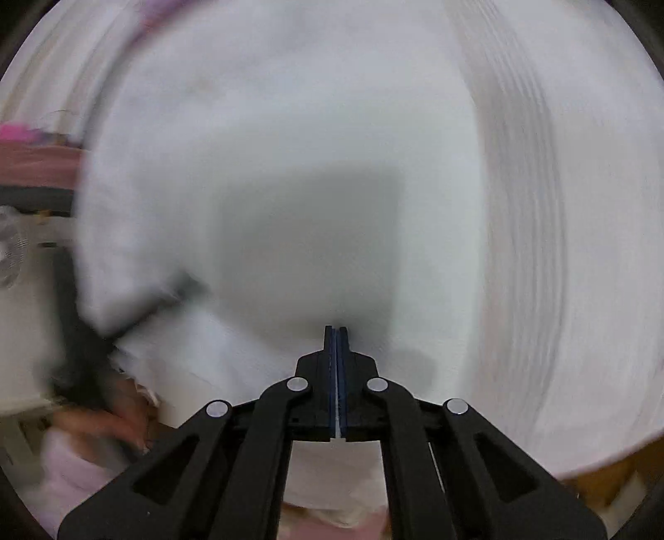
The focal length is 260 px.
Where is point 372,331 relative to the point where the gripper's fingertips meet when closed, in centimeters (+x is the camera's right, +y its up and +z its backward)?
(1.8, 0.9, 1.3)

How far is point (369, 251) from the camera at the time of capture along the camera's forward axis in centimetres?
11.8

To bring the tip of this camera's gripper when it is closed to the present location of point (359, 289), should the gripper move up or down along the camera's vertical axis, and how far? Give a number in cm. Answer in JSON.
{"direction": "up", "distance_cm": 2.8}

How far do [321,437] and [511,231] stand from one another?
0.116 metres

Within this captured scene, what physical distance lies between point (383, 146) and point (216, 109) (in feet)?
0.463

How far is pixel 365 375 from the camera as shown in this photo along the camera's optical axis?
0.287ft

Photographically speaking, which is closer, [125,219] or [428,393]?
[428,393]

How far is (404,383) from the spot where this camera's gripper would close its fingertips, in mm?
41

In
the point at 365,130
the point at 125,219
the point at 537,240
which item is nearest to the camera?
the point at 537,240

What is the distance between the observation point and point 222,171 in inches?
6.07

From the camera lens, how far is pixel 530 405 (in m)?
0.090

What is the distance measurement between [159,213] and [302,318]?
0.166m

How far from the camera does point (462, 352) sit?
0.105 meters

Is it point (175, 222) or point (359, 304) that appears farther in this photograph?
point (175, 222)

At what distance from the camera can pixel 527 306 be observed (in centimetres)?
9.6

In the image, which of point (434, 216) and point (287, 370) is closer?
point (434, 216)

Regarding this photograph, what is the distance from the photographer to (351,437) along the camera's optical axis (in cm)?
6.6

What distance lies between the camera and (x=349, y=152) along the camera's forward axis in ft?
0.402

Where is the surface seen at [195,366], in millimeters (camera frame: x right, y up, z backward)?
(-104, -72, -166)

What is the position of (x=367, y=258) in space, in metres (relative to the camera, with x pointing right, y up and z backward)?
(0.016, 0.006, -0.118)

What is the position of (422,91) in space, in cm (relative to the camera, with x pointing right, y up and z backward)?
(4.8, 9.7, -10.6)

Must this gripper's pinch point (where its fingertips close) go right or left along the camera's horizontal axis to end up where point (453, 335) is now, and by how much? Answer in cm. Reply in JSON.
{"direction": "right", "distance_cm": 5.5}

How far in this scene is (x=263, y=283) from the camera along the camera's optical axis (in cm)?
13.9

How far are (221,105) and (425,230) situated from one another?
177 millimetres

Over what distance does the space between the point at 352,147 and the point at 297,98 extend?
0.057 meters

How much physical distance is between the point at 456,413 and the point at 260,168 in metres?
0.155

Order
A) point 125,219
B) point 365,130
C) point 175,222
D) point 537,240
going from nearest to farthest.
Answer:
1. point 537,240
2. point 365,130
3. point 175,222
4. point 125,219
